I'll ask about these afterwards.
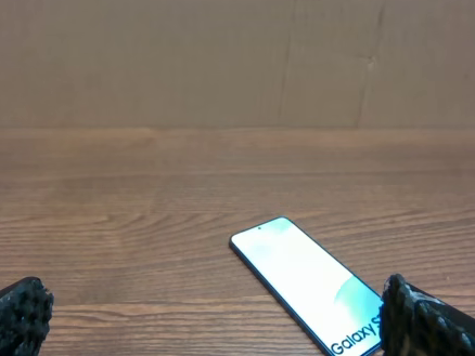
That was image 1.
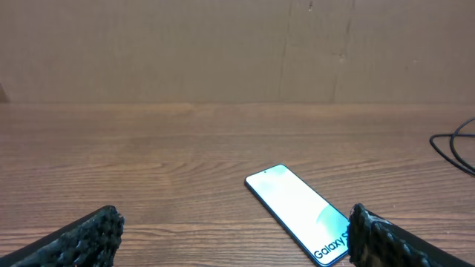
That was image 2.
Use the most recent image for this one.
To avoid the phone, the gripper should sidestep left.
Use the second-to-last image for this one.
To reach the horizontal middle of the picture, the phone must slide left.
